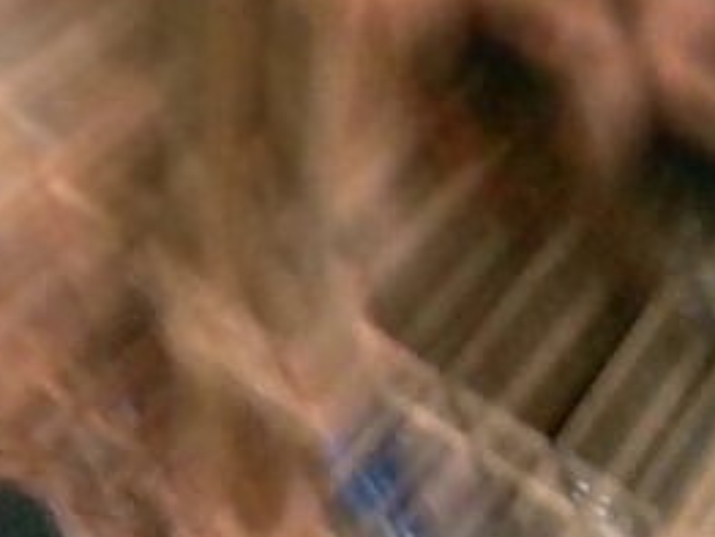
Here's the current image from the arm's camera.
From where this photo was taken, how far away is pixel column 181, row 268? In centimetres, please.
44.7
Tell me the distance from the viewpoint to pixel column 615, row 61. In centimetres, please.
27.5
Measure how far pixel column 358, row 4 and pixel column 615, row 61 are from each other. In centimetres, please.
6.2
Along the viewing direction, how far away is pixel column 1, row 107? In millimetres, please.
522
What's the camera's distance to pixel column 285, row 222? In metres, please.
0.365
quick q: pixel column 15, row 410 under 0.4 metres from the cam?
no
